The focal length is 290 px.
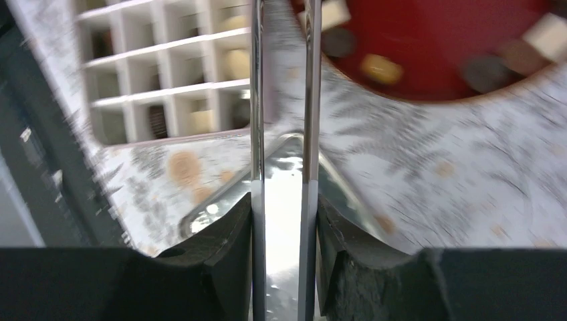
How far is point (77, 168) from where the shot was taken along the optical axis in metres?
0.359

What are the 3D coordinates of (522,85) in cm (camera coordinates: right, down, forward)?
(20.0, -6.6, 24.2)

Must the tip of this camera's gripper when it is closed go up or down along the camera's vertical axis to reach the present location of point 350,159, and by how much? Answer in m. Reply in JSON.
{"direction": "up", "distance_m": 0.023}

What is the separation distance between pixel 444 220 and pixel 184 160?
283 millimetres

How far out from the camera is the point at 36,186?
0.369 meters

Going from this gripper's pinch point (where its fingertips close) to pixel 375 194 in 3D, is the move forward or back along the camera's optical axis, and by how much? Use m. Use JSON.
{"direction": "forward", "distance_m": 0.145}

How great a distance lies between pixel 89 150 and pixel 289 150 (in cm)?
25.0

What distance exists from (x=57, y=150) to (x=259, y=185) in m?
0.374

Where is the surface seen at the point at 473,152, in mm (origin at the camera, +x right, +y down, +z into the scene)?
(178, -10, 274)

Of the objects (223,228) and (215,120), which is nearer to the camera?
(223,228)

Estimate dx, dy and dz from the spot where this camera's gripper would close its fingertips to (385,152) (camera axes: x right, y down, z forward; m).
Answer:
(0.100, -0.029, 0.140)

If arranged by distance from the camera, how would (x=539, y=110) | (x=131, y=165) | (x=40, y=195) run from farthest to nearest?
1. (x=40, y=195)
2. (x=131, y=165)
3. (x=539, y=110)

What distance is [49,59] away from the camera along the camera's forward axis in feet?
1.160

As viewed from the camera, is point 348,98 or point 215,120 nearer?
point 215,120

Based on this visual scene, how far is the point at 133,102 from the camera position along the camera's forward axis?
28.4cm

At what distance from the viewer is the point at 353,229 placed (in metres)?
0.096

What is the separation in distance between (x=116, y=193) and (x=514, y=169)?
431mm

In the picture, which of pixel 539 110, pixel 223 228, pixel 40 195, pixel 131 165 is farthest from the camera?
pixel 40 195

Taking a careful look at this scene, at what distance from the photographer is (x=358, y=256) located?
69 mm

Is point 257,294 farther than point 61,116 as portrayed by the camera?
No

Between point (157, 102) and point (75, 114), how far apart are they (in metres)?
0.138

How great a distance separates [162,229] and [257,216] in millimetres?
272

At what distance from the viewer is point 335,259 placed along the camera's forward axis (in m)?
0.074

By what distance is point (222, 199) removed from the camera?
325 mm

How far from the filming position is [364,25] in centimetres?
27.9

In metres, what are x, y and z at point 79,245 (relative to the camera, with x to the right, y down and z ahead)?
(-0.263, 0.105, 0.365)

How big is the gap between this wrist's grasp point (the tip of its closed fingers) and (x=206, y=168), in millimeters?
199
